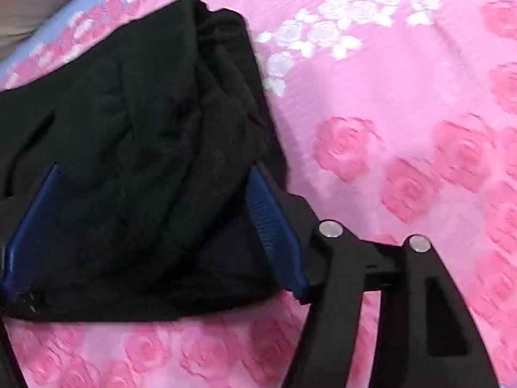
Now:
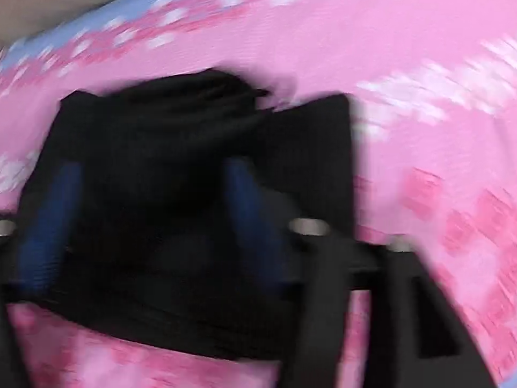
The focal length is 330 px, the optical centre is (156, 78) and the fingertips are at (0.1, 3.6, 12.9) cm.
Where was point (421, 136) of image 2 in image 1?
[339, 76]
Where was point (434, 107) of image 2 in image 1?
[350, 37]
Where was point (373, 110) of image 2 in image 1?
[275, 62]
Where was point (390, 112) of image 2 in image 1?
[296, 58]
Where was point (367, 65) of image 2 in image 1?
[268, 15]
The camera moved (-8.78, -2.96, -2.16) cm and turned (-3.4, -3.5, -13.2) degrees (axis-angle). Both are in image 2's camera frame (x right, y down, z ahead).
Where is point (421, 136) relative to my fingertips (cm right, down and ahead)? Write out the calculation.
Same point in image 1: (339, 76)
Lens distortion: too large to triangulate
Depth ≈ 18.9 cm
Right of the camera ≈ 20.4 cm
Down from the camera ≈ 4.4 cm
From the fingertips = (right, down, depth) − fingertips = (20.4, 4.4, 18.9) − (0.1, 3.6, 12.9) = (20.3, 0.8, 6.0) cm
Would the fingertips close on that exact spot? no
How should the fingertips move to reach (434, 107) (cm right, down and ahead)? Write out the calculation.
Same point in image 1: (350, 37)
Lens distortion: too large to triangulate
Depth ≈ 19.7 cm
Right of the camera ≈ 22.7 cm
Down from the camera ≈ 2.3 cm
From the fingertips = (right, down, depth) − fingertips = (22.7, 2.3, 19.7) − (0.1, 3.6, 12.9) = (22.6, -1.3, 6.8) cm
Would the fingertips close on that exact spot? no
